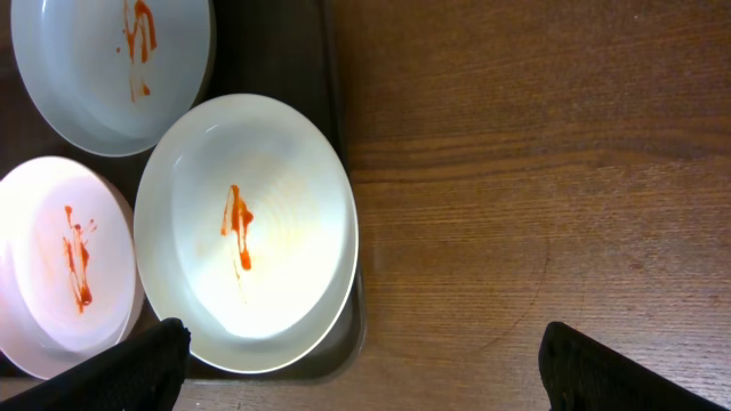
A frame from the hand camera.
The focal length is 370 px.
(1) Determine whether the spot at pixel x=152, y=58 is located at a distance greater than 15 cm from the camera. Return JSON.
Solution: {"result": true}
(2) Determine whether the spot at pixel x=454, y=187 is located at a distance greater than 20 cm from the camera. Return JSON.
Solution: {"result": true}
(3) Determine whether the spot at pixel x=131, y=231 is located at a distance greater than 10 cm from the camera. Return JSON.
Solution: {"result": true}
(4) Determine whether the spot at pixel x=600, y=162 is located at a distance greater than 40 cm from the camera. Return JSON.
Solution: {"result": false}
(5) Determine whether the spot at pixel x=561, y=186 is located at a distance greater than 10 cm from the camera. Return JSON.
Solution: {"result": true}
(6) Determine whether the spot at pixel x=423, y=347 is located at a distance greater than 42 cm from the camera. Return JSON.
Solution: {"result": false}
